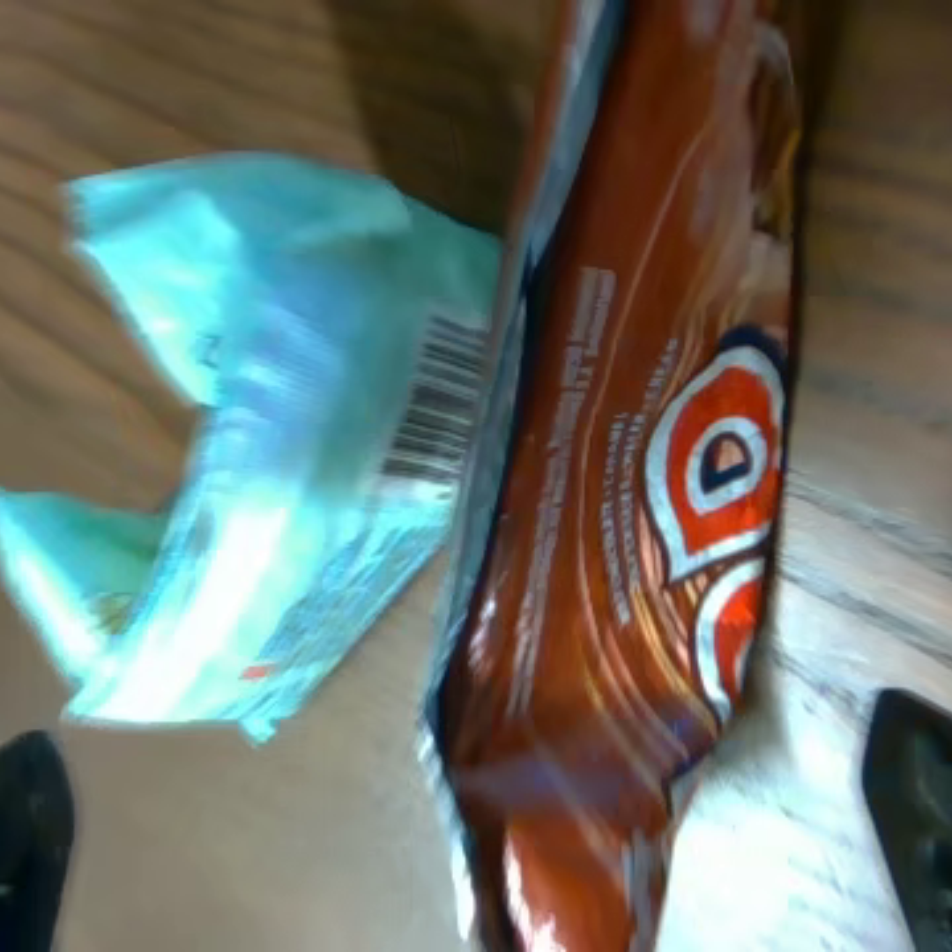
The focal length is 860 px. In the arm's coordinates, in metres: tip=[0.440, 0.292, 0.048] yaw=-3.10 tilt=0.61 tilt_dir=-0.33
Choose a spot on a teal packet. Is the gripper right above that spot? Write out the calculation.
Teal packet: at (300, 289)
Going straight down, the gripper lands at: (482, 751)
Gap right in the picture ≈ -0.029 m
Gap up in the picture ≈ 0.054 m
Picture right, in the arm's axes = (cos(yaw), sin(yaw)) = (cos(-3.10), sin(-3.10)) = (-0.999, -0.042)
Picture up, in the arm's axes = (-sin(yaw), cos(yaw)) = (0.042, -0.999)
Move = gap right * picture right + gap up * picture up = -0.029 * (-0.999, -0.042) + 0.054 * (0.042, -0.999) = (0.031, -0.053) m
New position = tip + move = (0.440, 0.292) + (0.031, -0.053) = (0.471, 0.239) m
Length of the move = sqrt(0.031^2 + (-0.053)^2) = 0.061 m
Lined up (within 0.02 m)? 0.061 >= 0.02, so no
